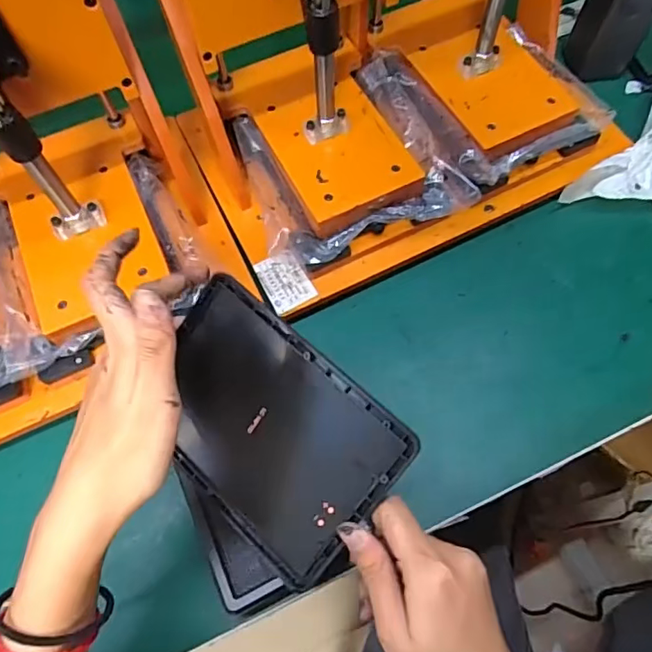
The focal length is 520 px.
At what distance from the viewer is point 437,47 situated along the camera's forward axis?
1.618 feet

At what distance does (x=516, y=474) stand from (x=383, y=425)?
0.164 meters

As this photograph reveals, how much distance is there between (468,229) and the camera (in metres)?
0.465

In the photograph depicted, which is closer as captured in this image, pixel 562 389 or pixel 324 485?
pixel 324 485

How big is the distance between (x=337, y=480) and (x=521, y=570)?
92.1 centimetres

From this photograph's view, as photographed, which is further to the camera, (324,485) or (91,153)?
(91,153)

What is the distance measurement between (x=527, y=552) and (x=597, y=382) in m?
0.765

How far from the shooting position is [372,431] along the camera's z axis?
0.287 meters

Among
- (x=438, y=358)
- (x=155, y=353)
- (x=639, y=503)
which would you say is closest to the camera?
(x=155, y=353)

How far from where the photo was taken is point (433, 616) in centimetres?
24.7

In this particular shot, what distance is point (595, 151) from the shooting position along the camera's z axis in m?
0.481

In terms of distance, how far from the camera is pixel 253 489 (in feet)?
1.036

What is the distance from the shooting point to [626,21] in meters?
0.500

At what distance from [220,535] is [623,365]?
345 millimetres

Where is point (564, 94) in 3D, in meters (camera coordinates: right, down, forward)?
(0.215, -0.209, 0.468)

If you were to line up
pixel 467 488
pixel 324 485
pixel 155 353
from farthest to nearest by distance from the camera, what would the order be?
1. pixel 467 488
2. pixel 324 485
3. pixel 155 353

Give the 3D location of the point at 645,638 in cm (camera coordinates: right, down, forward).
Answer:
(34.1, 33.3, 55.5)

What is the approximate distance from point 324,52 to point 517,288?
0.826 ft

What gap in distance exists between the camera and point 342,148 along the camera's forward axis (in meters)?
0.451

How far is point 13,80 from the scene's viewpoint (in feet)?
1.116

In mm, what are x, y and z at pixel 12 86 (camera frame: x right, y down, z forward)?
(-206, -157, 340)

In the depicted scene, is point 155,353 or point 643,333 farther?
point 643,333

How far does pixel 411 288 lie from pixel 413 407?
0.345 feet
